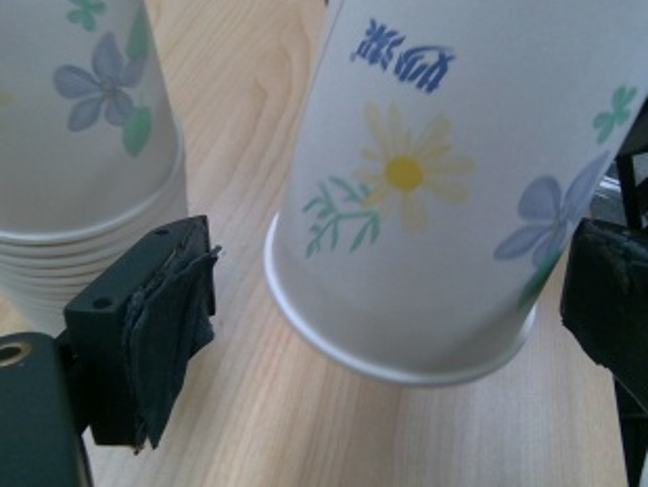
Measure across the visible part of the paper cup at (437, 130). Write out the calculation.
Real span ≈ 5.5 cm
Edges: (316, 68), (583, 206)
Span in pixels = √((583 - 316)² + (206 - 68)²) = 301 px
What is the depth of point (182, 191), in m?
0.16
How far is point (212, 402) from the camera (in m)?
0.20
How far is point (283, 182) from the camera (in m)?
0.27
